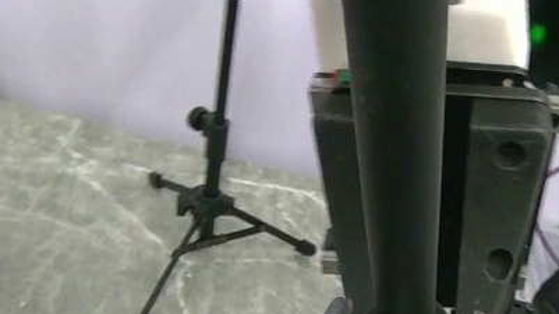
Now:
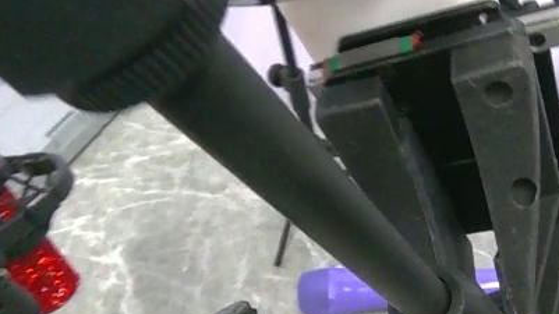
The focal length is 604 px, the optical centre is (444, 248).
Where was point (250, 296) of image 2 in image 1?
out of view
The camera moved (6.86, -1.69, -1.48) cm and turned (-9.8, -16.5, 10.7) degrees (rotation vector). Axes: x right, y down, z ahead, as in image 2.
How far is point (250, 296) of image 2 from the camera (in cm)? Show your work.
In image 1: out of view, so can't triangulate
Depth ≈ 58.5 cm
